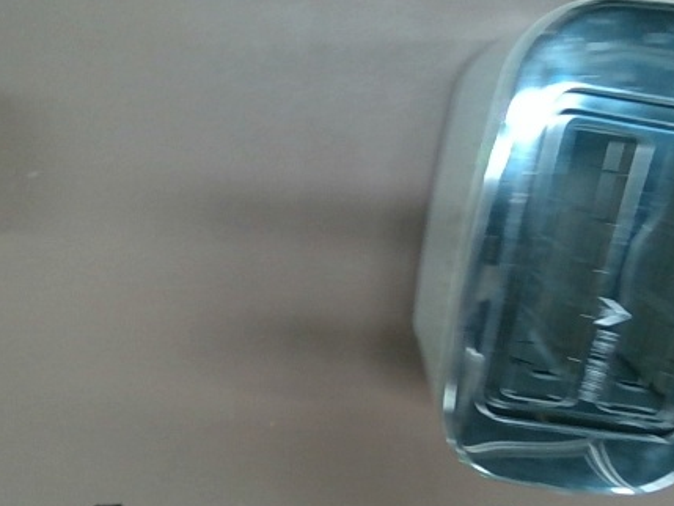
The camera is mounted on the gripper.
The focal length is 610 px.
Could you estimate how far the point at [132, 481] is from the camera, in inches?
Estimated at 21.2 in.
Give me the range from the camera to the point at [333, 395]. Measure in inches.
About 20.2 in from the camera.
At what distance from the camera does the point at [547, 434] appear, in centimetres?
Somewhere near 31.7 cm.
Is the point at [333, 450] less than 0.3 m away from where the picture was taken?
nope
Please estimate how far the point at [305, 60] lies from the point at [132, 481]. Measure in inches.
Best guess: 15.4 in.
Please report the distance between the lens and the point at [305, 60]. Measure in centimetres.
Approximately 45.7 cm.
